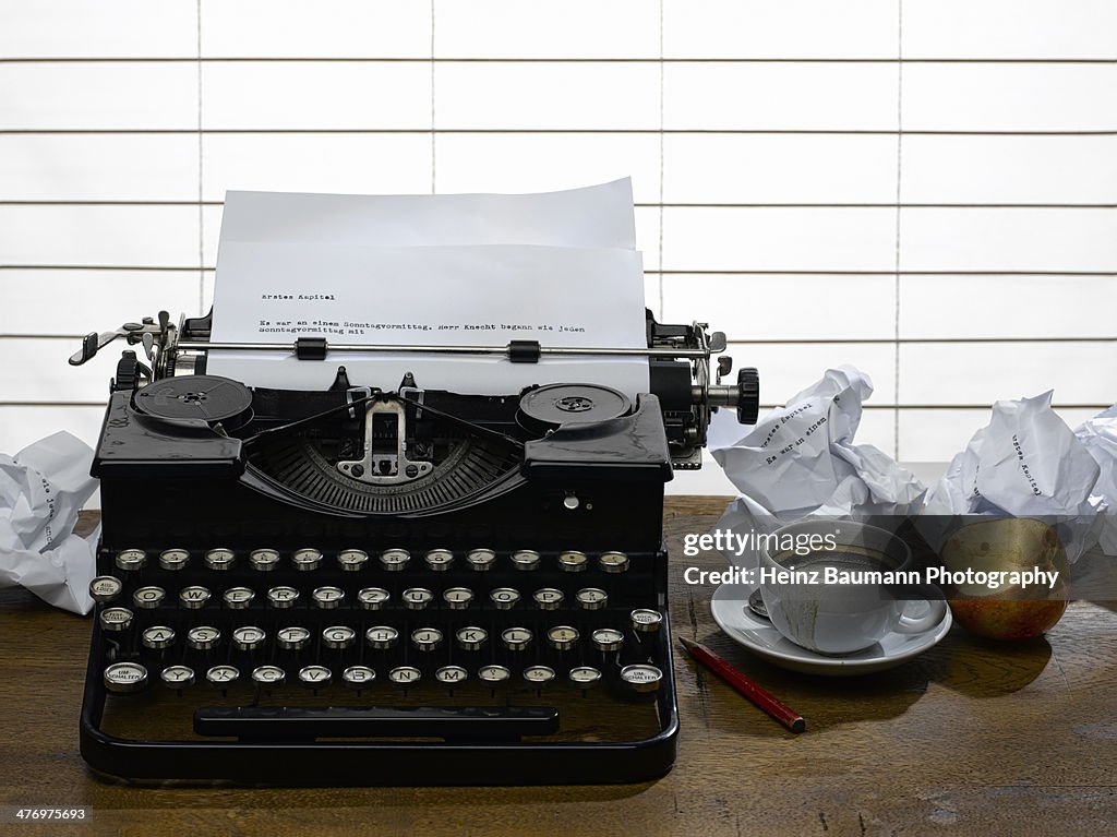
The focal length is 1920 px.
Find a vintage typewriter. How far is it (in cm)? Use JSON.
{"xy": [388, 569], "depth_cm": 86.2}
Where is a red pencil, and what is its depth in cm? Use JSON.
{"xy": [745, 686], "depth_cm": 87.6}
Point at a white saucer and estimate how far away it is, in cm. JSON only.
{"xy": [805, 658], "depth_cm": 86.9}
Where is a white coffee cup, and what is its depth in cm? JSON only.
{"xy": [840, 601], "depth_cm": 85.7}
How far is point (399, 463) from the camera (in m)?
0.919
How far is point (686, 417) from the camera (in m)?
0.992
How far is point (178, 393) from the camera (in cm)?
92.0
